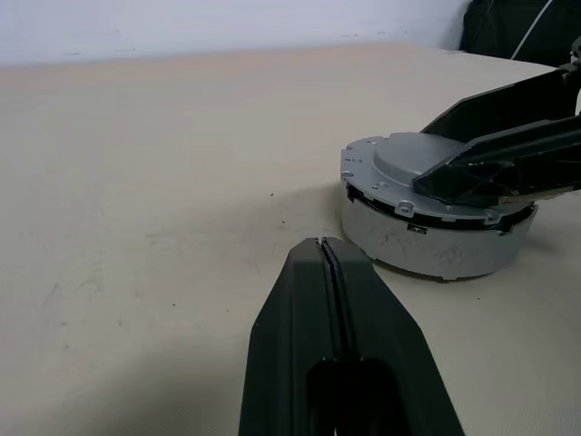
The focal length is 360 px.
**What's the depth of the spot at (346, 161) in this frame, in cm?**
approximately 18.8 centimetres

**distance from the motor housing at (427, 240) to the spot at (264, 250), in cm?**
approximately 7.6 centimetres

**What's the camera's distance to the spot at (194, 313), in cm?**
approximately 14.4 centimetres

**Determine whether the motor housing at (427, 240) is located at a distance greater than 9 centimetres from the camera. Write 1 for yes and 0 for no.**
1

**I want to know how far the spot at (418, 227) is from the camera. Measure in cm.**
approximately 15.5 centimetres

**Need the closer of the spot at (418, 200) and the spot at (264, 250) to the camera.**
the spot at (418, 200)

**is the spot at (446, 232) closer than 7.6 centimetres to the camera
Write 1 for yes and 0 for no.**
0

